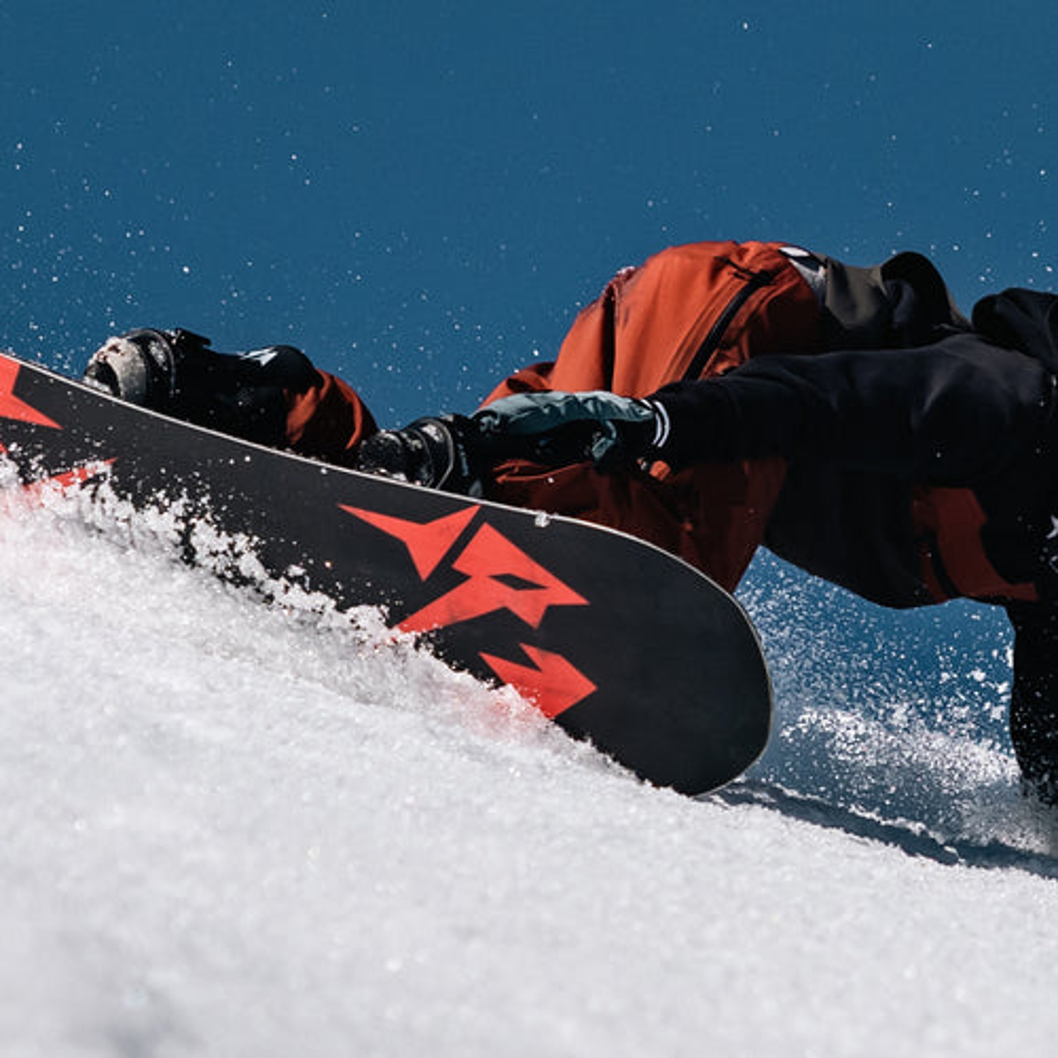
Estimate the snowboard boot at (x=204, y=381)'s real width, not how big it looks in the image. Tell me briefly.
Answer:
Somewhere near 11 centimeters.
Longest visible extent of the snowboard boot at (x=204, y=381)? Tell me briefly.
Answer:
Roughly 29 centimeters at its longest.
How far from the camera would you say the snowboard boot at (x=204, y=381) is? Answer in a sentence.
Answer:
The depth is 192 centimeters.
